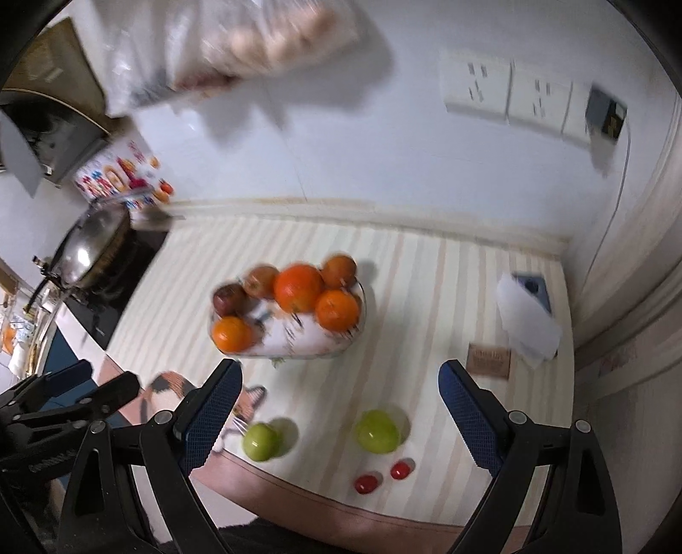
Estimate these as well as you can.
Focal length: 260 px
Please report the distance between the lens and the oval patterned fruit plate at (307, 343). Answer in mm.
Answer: 396 mm or so.
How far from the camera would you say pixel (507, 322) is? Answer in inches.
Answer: 13.7 in from the camera.
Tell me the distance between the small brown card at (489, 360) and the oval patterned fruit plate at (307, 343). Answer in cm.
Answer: Roughly 28.0 cm.
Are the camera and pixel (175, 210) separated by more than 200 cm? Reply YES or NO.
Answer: NO
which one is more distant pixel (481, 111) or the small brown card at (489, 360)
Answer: the small brown card at (489, 360)
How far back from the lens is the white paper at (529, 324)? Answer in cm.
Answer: That's 32.1 cm.
